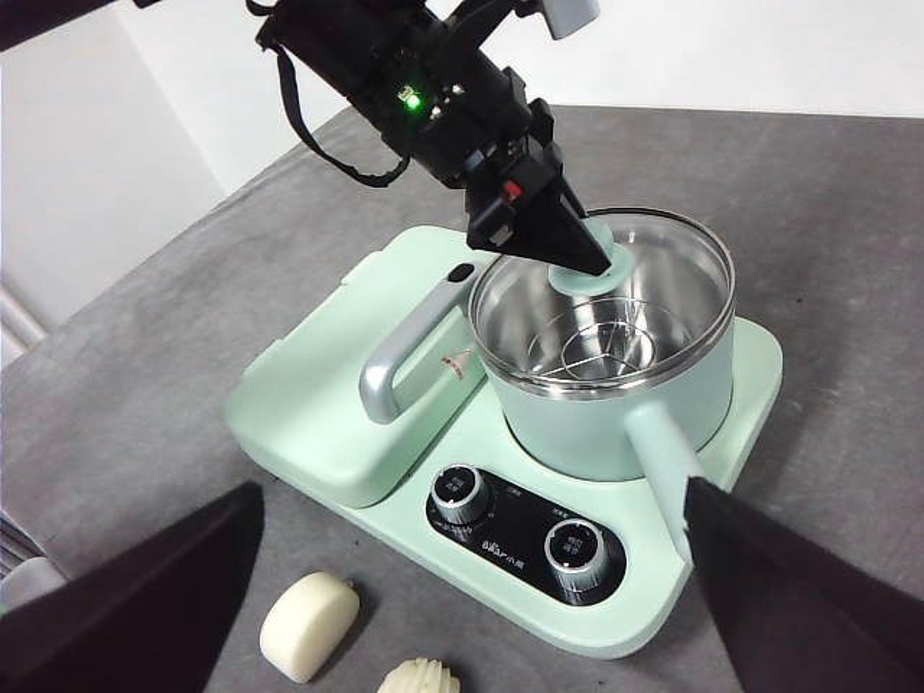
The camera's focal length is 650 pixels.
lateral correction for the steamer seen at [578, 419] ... Right.
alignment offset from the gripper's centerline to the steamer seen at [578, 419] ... Right by 5.7 cm and down by 9.6 cm.
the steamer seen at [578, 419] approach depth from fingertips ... 21.4 cm.
